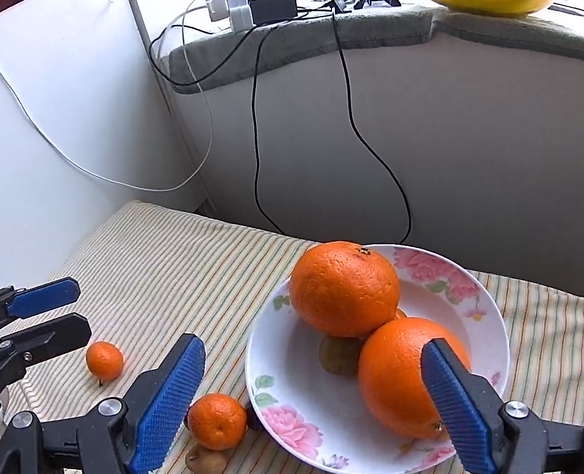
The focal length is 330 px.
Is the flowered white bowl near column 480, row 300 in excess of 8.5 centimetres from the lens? Yes
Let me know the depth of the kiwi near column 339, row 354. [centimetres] Maybe 20 centimetres.
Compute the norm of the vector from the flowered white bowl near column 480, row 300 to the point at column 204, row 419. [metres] 0.20 metres or so.
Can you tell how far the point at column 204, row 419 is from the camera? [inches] 7 inches or so.
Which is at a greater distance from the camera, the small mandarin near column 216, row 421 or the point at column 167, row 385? The small mandarin near column 216, row 421 lies farther out.
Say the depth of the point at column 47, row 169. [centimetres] 38 centimetres.
